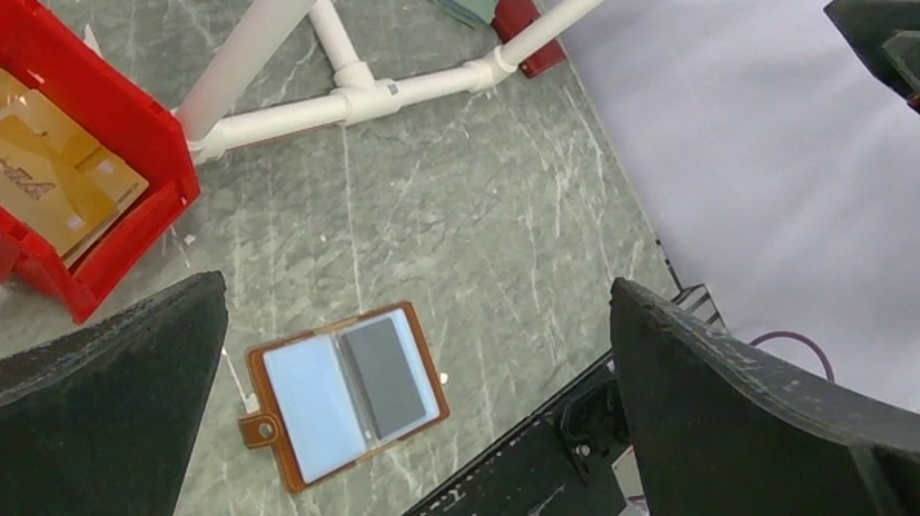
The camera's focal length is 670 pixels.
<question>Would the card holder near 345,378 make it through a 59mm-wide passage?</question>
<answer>nope</answer>
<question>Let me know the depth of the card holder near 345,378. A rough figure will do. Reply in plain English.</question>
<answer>In camera coordinates, the card holder near 345,378 has a depth of 51cm.</answer>
